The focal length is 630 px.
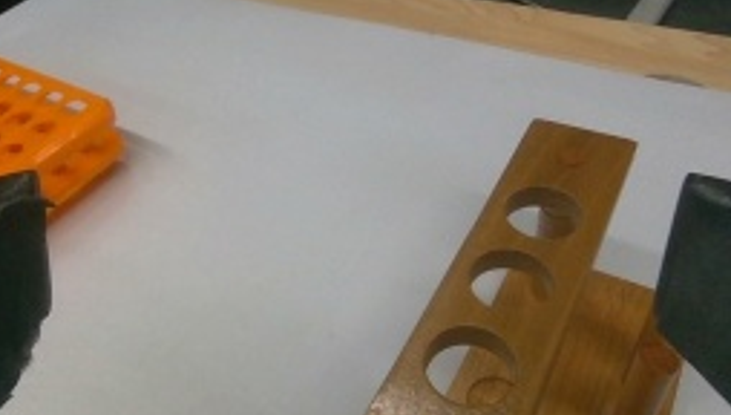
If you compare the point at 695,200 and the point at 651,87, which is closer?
the point at 695,200

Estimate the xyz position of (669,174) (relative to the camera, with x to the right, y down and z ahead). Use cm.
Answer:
(14.9, -1.7, 33.0)

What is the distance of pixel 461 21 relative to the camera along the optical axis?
49.5cm

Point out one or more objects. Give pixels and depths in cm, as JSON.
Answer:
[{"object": "wooden rack", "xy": [499, 347], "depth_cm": 17.1}]

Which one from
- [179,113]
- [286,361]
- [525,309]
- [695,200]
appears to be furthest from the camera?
[179,113]

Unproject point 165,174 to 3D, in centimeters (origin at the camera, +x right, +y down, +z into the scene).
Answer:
(-11.9, -1.9, 36.0)

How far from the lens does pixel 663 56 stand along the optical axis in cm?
43.9

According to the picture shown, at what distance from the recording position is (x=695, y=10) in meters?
1.62

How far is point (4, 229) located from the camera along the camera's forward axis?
69 mm

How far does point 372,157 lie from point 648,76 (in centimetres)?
19.8

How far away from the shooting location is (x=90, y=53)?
47.7 centimetres

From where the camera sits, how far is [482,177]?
1.109 feet

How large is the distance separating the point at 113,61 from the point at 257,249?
24.7 cm

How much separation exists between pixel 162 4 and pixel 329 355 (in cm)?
39.1

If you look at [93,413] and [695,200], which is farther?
[93,413]

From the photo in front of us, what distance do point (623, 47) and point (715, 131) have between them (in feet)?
0.40

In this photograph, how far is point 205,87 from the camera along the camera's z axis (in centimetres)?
42.4

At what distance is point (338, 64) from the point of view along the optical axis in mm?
429
